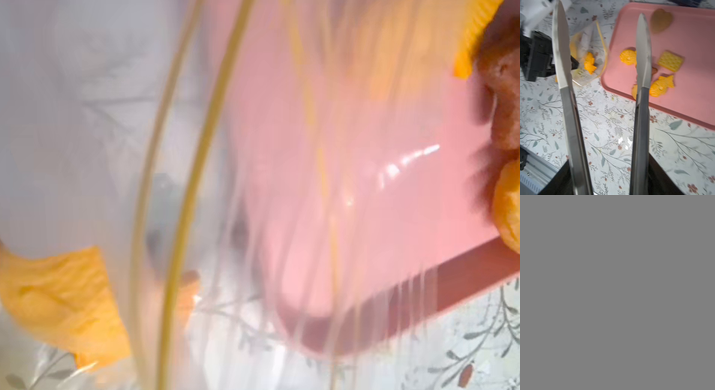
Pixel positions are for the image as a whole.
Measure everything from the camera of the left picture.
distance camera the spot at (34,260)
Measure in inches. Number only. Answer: 4.7
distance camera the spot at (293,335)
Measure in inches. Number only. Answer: 6.9
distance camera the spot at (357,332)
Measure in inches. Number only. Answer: 7.4
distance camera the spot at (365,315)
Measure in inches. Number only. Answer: 7.3
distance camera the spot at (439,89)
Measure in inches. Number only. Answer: 7.0
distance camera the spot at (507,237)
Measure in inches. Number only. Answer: 7.5
